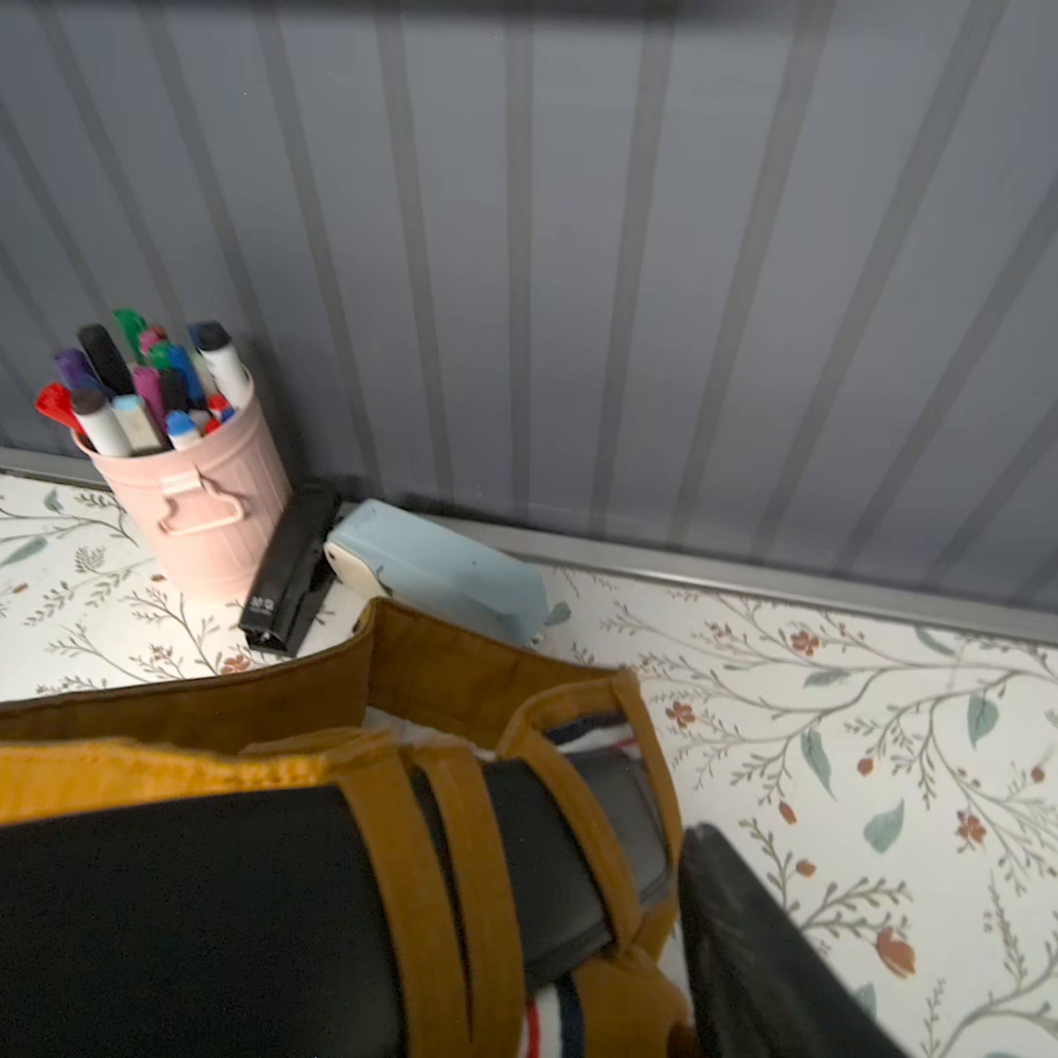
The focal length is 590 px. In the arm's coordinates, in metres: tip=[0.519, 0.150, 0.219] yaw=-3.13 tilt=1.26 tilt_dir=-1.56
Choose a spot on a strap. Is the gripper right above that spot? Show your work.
Strap: at (449, 762)
Spot straight below the gripper: (518, 1045)
Error right in the image ≈ -0.012 m
Error up in the image ≈ 0.004 m
Image right, in the arm's axes = (cos(yaw), sin(yaw)) = (cos(-3.13), sin(-3.13)) = (-1.000, -0.012)
Image up, in the arm's axes = (-sin(yaw), cos(yaw)) = (0.012, -1.000)
Move = error right × image right + error up × image up = -0.012 × (-1.000, -0.012) + 0.004 × (0.012, -1.000) = (0.012, -0.004) m
Target = tip + move = (0.519, 0.150) + (0.012, -0.004) = (0.531, 0.146) m
Length of the move = √(0.012² + (-0.004)²) = 0.013 m
Lined up (within 0.02 m)? 0.013 < 0.02, so yes
